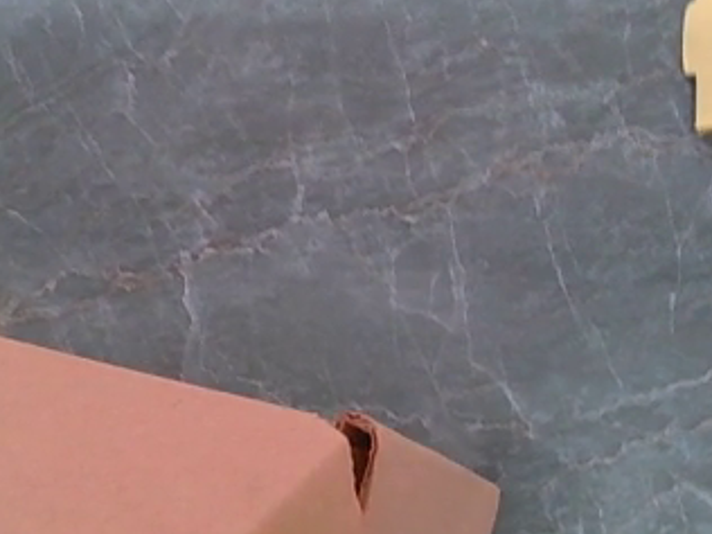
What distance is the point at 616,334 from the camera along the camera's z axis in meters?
0.212

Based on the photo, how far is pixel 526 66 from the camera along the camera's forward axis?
23.1cm

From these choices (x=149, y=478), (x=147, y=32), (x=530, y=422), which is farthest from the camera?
(x=147, y=32)

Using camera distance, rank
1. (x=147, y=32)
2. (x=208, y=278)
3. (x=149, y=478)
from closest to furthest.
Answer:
(x=149, y=478), (x=208, y=278), (x=147, y=32)

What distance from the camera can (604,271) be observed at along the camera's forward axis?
0.707 feet

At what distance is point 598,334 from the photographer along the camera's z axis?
21.2 cm

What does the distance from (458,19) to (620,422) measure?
0.111 metres

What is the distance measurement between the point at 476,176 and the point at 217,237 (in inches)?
2.72

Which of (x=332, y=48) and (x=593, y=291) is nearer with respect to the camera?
(x=593, y=291)

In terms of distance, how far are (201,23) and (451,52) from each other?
7.2cm

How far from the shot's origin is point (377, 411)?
0.216m

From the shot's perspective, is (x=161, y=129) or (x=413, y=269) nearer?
(x=413, y=269)

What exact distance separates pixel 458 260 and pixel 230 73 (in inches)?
3.26

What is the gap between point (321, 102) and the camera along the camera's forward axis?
9.36 inches

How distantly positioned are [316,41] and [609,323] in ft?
0.352

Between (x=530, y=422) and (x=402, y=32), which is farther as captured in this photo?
(x=402, y=32)

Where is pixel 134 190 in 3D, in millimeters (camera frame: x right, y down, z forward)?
(-62, -21, 240)

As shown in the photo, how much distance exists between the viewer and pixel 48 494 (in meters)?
0.079

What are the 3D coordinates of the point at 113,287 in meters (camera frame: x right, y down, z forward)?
(-0.066, 0.005, 0.235)

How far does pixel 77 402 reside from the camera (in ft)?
0.312

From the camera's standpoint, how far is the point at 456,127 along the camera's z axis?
9.05 inches

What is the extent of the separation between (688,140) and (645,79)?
0.019 metres

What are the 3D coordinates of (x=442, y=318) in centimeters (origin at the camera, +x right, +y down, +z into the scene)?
(2.1, 1.3, 21.9)
